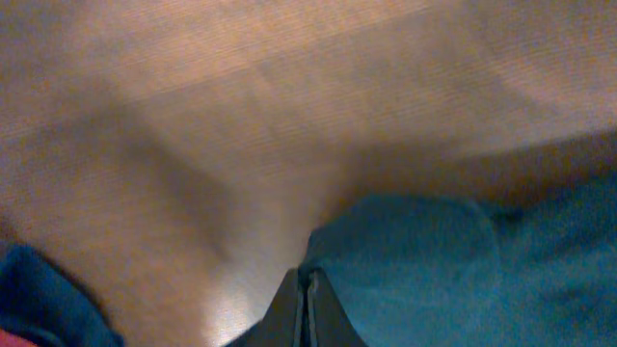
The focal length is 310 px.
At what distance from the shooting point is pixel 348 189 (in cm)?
21.3

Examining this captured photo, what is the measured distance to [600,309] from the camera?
195 mm

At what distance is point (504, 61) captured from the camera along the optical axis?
0.202 metres

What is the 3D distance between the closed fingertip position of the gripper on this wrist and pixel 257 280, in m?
0.136

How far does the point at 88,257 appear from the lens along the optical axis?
234 millimetres

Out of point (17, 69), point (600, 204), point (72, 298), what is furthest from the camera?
point (17, 69)

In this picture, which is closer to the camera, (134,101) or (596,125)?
(596,125)

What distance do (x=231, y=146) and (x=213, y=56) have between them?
6.6 cm

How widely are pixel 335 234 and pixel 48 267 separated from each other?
21.1 centimetres

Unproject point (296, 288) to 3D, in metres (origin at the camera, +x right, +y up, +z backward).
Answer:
(-0.003, -0.029, -0.079)

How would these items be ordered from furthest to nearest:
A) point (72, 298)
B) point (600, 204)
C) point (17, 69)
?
point (17, 69), point (72, 298), point (600, 204)

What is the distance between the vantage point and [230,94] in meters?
0.222

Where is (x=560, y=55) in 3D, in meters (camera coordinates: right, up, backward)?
(0.161, 0.076, -0.199)

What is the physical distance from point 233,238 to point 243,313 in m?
0.054

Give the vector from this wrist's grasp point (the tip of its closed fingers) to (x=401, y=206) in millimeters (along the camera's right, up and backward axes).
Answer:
(62, 12, -113)

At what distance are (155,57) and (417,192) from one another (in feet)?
0.691

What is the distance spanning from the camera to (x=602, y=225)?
0.189m

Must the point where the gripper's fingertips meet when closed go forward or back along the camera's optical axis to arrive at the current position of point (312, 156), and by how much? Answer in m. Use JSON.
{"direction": "forward", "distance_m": 0.121}

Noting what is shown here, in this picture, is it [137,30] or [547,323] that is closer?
[547,323]

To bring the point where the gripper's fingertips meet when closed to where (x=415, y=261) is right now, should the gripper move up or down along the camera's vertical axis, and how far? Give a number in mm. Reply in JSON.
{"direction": "down", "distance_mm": 22}

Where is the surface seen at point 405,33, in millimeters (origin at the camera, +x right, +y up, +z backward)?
(64, 95, -209)

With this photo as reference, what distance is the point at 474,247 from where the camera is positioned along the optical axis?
199 millimetres

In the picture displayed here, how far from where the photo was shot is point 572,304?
19.8cm

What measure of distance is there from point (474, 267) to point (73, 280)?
288 mm

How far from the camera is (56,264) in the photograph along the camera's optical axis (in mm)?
237

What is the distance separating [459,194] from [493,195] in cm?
2.1
